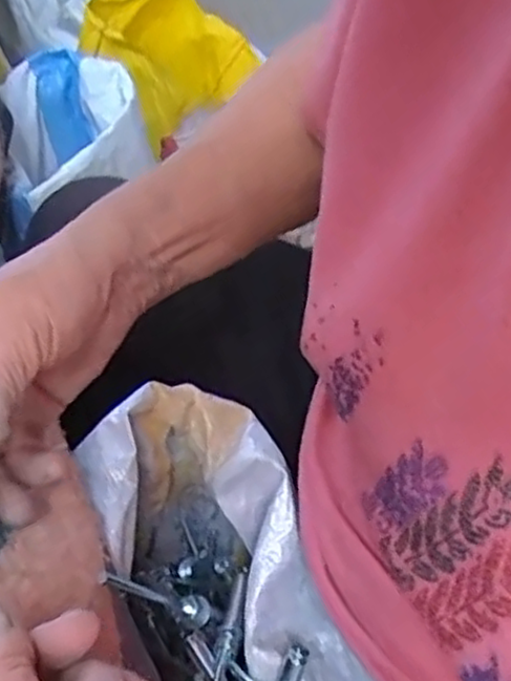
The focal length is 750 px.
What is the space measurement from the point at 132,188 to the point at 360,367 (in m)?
0.145

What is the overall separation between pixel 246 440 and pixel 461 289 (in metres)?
0.236

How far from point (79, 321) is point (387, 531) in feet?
0.528

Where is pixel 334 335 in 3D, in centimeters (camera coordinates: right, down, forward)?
(3.2, -0.2, 30.5)

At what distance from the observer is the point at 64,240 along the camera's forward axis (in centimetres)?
33.6

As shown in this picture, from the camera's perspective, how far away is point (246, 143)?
380mm

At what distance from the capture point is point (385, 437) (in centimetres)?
29.7

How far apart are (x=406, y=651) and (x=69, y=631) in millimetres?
162

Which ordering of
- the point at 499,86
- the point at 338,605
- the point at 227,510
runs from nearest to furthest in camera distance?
the point at 499,86
the point at 338,605
the point at 227,510

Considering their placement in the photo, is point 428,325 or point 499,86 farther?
point 428,325

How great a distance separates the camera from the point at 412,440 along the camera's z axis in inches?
11.16

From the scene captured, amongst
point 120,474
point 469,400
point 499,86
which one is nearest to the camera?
point 499,86

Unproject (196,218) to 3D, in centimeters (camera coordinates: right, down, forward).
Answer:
(-2.9, -5.8, 37.2)

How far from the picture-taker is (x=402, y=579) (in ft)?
0.987

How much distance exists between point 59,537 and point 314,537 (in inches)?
5.26

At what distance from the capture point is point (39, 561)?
32.9 centimetres

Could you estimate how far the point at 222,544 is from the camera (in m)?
0.569

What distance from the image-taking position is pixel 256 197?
392 millimetres

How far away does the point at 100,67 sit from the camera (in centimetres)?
92.6

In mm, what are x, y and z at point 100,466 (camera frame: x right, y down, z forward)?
(-89, 72, 425)

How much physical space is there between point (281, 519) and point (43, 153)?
0.744m

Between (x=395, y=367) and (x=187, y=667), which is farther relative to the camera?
(x=187, y=667)

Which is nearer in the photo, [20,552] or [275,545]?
[20,552]
